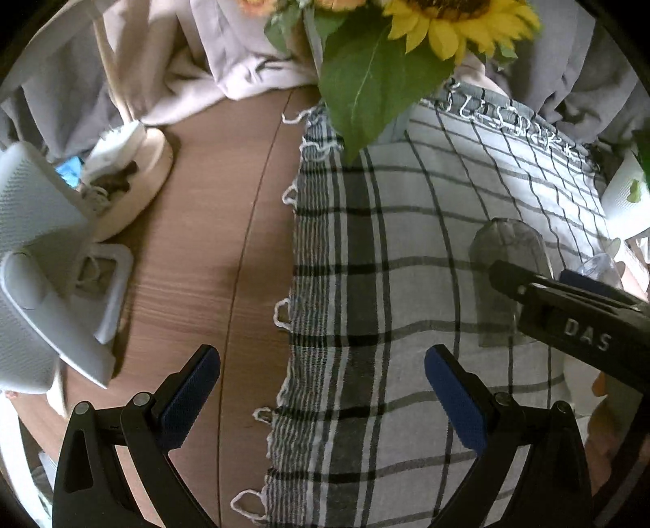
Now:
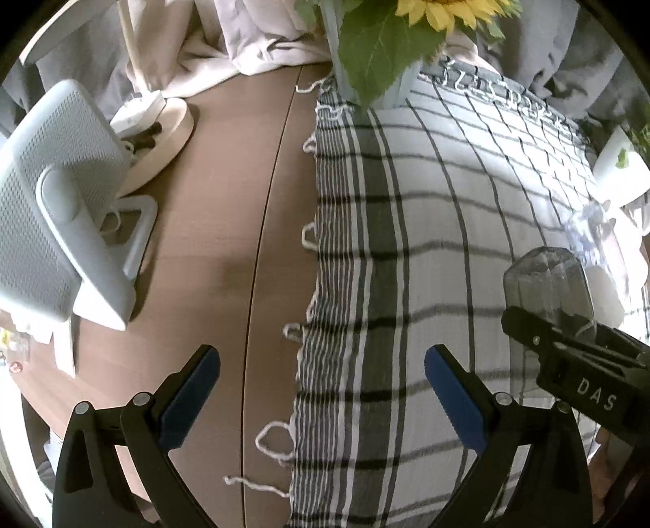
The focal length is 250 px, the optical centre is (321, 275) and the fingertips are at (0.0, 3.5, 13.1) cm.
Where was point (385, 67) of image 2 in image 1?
[374, 108]
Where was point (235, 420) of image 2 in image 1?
[211, 472]
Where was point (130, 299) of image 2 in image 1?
[108, 362]
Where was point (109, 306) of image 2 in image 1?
[87, 371]
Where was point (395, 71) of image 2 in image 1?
[386, 115]
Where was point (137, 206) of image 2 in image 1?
[112, 256]
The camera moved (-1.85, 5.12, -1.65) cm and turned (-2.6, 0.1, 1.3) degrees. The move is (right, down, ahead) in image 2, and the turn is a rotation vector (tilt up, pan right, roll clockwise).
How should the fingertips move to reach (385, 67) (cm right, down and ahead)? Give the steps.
In image 1: (374, 108)
Lens distortion: too large to triangulate
Estimated depth ≈ 13.6 cm
Right of the camera ≈ 4.8 cm
Down from the camera ≈ -15.8 cm
From the fingertips = (right, down, depth) - fingertips = (4.8, -15.8, 13.6) - (0.0, 3.5, 13.1) = (4.8, -19.3, 0.5) cm
Between the fingers? no
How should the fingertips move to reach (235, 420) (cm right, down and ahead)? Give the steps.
In image 1: (211, 472)
Lens distortion: too large to triangulate
Estimated depth ≈ 15.5 cm
Right of the camera ≈ -6.4 cm
Down from the camera ≈ 10.7 cm
From the fingertips = (right, down, depth) - fingertips = (-6.4, 10.7, 15.5) - (0.0, 3.5, 13.1) = (-6.4, 7.2, 2.4) cm
Between the fingers? no
